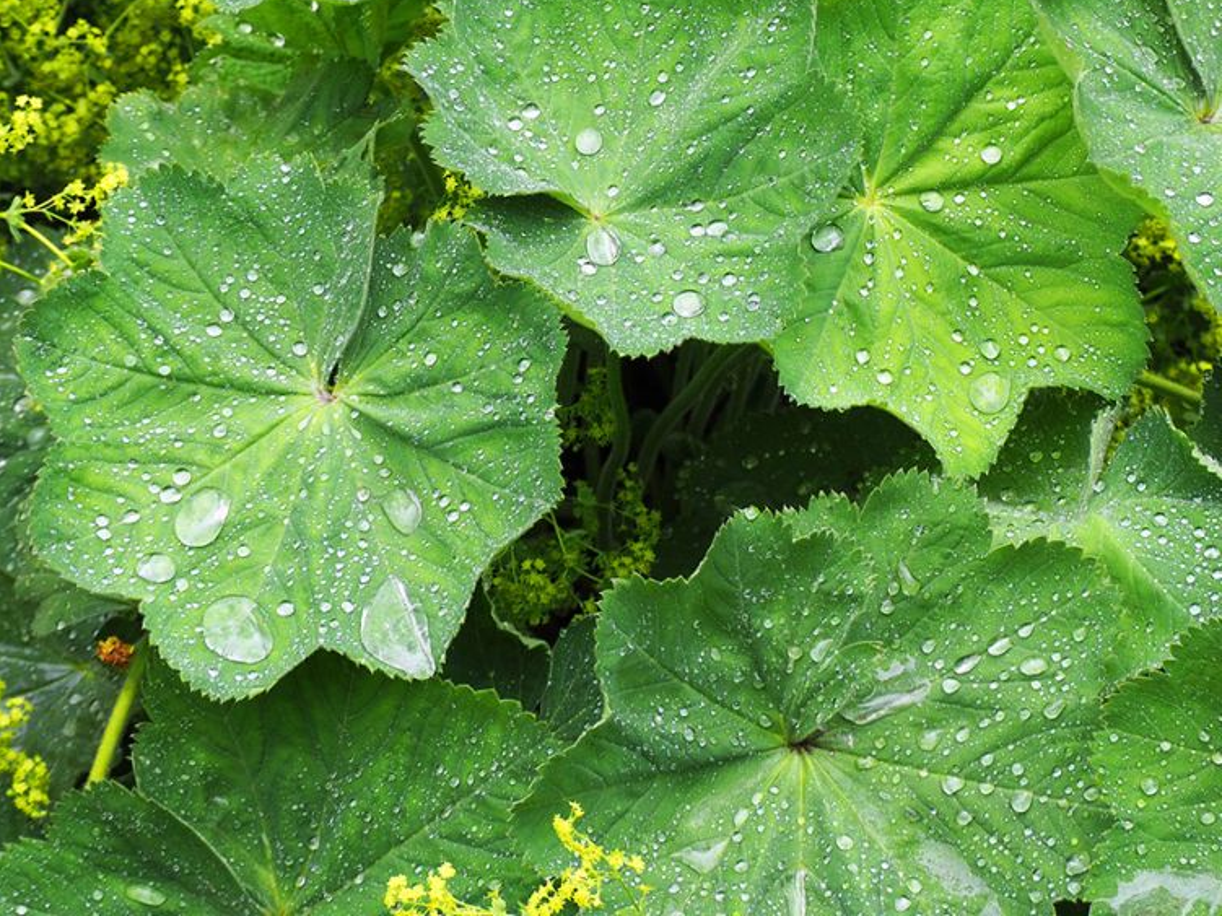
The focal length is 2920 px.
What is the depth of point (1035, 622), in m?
0.50
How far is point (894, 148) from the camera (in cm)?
53.7
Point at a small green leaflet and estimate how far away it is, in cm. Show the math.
Location: (287, 423)
Edges: (31, 322), (531, 518)
Span in pixels = √((531 − 31)² + (518 − 322)²) = 537 px
Physical span ≈ 9.5 cm
Depth = focal length × physical span ÷ span in pixels = 2920 × 9.5 ÷ 537 = 51.7 cm
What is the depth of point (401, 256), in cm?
52.8
